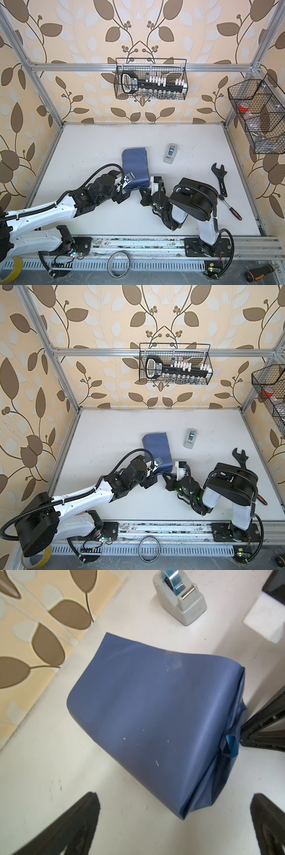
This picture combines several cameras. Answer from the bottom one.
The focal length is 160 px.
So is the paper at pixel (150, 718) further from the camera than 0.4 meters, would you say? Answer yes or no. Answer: No.
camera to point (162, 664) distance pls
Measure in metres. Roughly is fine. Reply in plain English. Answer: 0.19 meters.
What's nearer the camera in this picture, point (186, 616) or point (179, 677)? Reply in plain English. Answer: Point (179, 677).
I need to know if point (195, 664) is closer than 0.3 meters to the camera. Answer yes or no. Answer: Yes.
